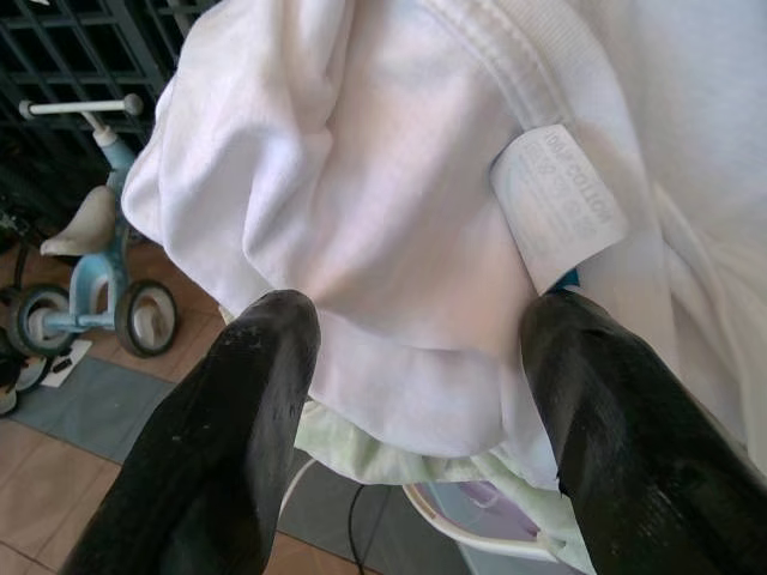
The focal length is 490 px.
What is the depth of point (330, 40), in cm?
9.4
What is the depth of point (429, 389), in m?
0.12
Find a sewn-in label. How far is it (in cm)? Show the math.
Location: (556, 204)
Edges: (509, 145), (586, 259)
Size in the image = sqrt((586 - 509)**2 + (259 - 145)**2) = 138 px
Physical size ~ 2.7 cm
Distance from the camera = focal length * physical size / size in the image = 490 * 2.7 / 138 = 9.6 cm
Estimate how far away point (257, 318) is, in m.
0.08
